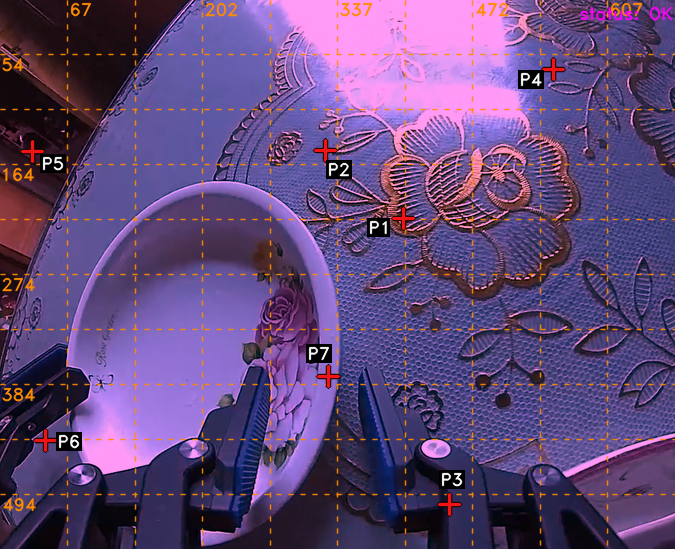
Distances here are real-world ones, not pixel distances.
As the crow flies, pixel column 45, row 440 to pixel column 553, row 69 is 40.1 centimetres.
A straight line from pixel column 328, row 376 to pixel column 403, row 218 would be 7.6 centimetres long.
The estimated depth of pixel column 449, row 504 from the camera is 6.1 centimetres.
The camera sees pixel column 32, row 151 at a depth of 234.8 centimetres.
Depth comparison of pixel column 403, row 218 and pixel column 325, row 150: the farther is pixel column 325, row 150.
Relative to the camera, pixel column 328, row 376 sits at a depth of 10.6 centimetres.
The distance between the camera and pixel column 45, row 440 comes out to 19.5 centimetres.
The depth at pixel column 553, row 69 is 14.8 centimetres.
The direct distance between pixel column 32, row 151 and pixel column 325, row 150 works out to 357.8 centimetres.
